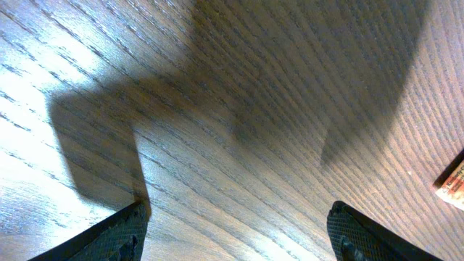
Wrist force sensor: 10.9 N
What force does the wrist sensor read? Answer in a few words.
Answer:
10.9 N
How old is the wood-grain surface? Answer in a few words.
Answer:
Can't tell from the photo.
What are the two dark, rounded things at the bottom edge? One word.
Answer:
Fingers
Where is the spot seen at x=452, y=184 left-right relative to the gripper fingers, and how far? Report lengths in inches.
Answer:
right 5.1
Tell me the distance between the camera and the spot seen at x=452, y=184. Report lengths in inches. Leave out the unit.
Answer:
5.4
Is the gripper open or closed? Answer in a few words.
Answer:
It is open.
